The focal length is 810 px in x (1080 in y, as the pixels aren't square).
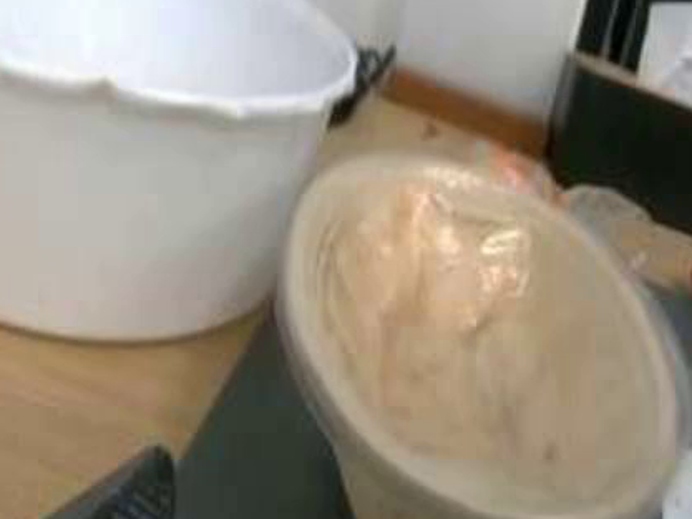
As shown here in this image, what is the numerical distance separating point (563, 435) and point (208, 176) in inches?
6.24

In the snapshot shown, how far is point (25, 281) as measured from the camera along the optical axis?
339 mm

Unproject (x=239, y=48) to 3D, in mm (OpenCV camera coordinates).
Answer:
(-58, -88, 478)

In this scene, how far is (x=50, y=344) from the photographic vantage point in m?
0.35

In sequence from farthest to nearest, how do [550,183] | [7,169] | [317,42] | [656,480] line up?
[550,183], [317,42], [7,169], [656,480]

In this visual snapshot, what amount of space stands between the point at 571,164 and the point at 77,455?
1.590ft

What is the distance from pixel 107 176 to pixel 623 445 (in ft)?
0.67

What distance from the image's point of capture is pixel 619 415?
28.0cm

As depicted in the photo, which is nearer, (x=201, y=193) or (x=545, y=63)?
(x=201, y=193)

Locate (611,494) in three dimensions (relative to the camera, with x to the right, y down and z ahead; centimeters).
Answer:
(7.9, 5.2, 22.8)

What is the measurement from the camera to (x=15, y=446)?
30.2cm

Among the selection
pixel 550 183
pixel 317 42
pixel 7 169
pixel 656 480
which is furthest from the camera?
pixel 550 183

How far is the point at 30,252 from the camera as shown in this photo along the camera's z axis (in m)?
0.33

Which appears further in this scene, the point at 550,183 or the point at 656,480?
the point at 550,183

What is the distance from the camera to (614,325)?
12.81 inches

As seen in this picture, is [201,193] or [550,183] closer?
[201,193]

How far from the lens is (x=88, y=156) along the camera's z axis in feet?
1.03

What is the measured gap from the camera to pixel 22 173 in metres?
0.32

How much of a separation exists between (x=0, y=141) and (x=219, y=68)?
0.18 m

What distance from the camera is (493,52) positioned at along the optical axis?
28.88 inches

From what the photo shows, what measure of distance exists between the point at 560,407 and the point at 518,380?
2.9cm

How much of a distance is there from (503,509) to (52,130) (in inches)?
7.61

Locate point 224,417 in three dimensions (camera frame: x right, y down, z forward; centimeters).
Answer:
(-4.9, 4.9, 33.7)
